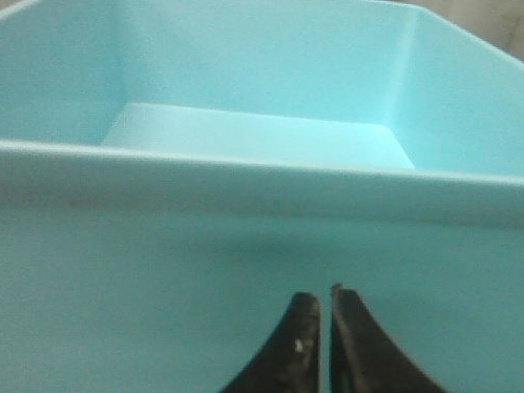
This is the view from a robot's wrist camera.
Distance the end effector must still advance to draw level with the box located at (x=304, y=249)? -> ~1.3 inches
